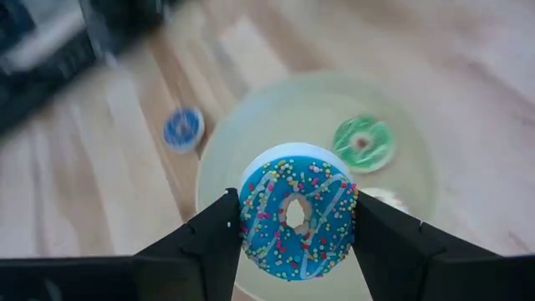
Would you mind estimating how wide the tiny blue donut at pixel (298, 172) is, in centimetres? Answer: 3.8
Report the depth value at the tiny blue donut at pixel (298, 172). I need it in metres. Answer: 0.089
